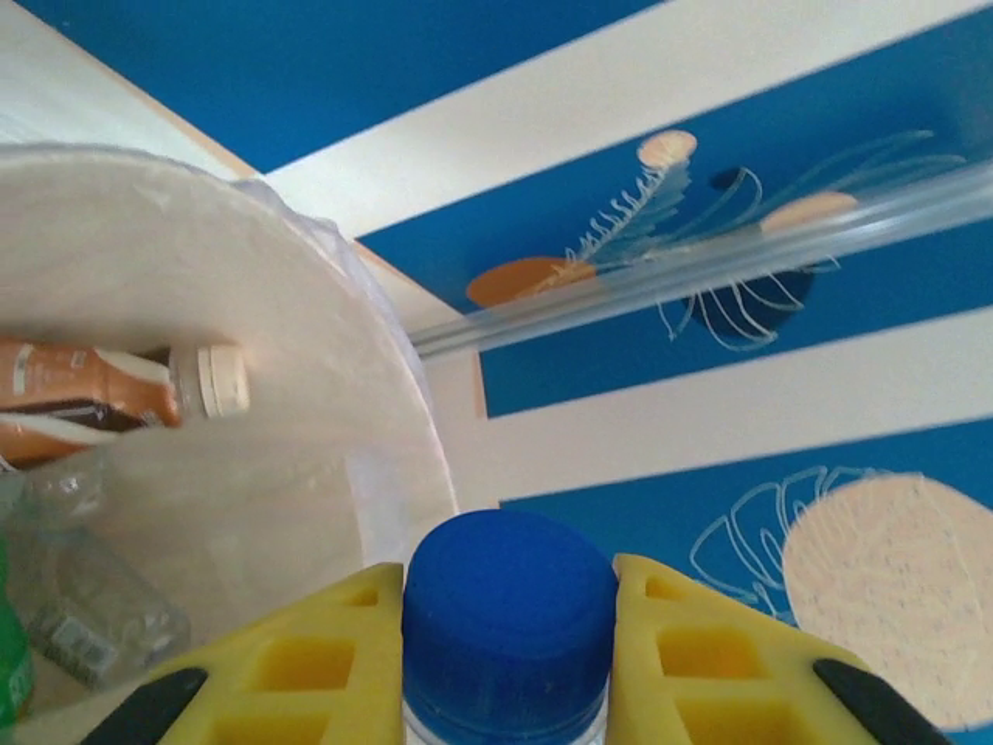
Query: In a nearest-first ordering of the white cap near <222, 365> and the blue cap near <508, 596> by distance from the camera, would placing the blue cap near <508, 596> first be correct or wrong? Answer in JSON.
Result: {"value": "correct"}
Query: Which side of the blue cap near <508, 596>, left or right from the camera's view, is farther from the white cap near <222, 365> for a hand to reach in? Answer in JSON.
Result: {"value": "right"}
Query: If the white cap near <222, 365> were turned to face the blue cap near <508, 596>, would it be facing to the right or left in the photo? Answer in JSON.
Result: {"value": "right"}
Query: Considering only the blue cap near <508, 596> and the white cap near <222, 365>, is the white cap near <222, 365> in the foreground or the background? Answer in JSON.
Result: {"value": "the background"}
